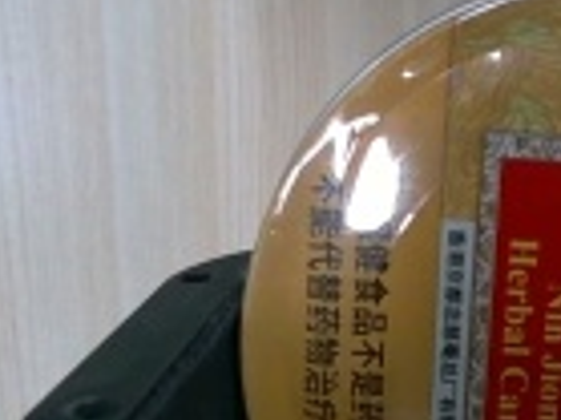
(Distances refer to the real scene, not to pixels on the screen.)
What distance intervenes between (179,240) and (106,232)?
0.064 ft

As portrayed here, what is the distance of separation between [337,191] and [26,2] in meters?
0.197

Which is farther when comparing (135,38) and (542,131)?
(135,38)

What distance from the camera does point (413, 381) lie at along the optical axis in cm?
7.6

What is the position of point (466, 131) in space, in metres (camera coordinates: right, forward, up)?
(0.015, 0.072, 0.007)

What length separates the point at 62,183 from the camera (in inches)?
10.37

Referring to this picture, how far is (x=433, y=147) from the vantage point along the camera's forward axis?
73 millimetres

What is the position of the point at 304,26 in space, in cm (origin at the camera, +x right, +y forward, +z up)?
(0.8, 25.7, 5.2)

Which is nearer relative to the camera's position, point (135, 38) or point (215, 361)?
point (215, 361)

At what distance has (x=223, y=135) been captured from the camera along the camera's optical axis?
26.2 cm

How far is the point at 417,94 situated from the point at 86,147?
0.199 m

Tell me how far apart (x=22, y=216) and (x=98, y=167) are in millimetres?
24

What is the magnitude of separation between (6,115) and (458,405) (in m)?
0.207

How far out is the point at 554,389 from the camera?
0.073 meters

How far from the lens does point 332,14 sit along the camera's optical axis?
0.256m

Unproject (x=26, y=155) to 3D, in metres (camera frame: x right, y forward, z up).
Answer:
(-0.066, 0.261, 0.014)

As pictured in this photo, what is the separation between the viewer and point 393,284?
0.247 feet

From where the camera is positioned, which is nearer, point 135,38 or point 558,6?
point 558,6

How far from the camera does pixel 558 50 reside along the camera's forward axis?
0.070m

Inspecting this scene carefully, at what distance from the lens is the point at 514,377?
0.074 metres

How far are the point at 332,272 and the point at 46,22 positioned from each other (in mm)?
197
